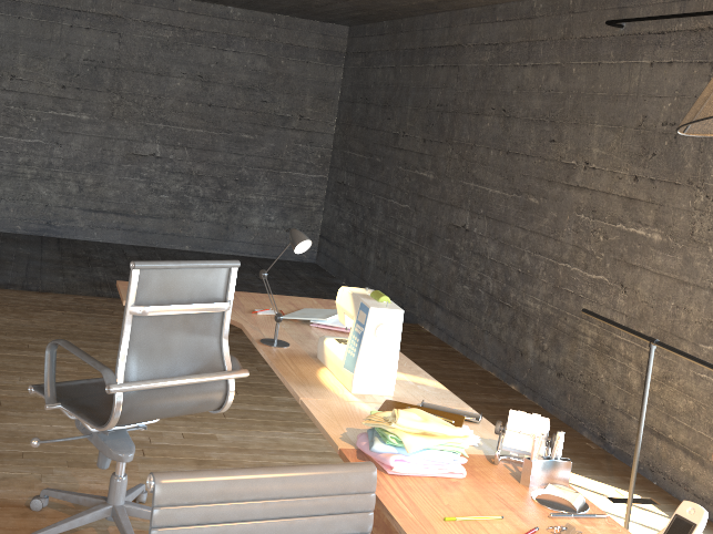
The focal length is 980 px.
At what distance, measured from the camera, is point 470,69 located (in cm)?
735

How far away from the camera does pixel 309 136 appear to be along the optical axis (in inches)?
411

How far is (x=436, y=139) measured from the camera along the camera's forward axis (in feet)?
25.8

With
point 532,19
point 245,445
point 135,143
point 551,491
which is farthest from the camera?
point 135,143

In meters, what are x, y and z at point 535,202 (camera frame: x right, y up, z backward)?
(1.13, 0.42, -6.30)

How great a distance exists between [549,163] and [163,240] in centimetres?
515

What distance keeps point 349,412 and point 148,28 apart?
25.3 feet

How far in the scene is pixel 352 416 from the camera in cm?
281

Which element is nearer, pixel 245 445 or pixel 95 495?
pixel 95 495

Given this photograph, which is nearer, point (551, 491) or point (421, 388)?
point (551, 491)

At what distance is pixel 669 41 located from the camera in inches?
200

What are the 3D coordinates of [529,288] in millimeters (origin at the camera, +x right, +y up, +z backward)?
(1082, -126, -6305)

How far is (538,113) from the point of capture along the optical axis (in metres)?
6.33

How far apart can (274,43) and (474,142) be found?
3.69 meters

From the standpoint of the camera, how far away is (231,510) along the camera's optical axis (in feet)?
6.32

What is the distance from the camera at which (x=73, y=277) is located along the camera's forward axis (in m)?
8.05

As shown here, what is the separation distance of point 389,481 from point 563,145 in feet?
13.2

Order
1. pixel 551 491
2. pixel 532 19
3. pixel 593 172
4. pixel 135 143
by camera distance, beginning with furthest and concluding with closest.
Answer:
pixel 135 143 > pixel 532 19 > pixel 593 172 > pixel 551 491

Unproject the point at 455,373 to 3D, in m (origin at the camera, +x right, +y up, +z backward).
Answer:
(0.63, -0.68, -6.55)

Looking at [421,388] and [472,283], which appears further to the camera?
[472,283]

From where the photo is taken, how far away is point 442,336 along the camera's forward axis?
7.48 metres

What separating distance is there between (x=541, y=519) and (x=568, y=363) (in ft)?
11.9

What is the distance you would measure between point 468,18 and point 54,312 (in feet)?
12.3
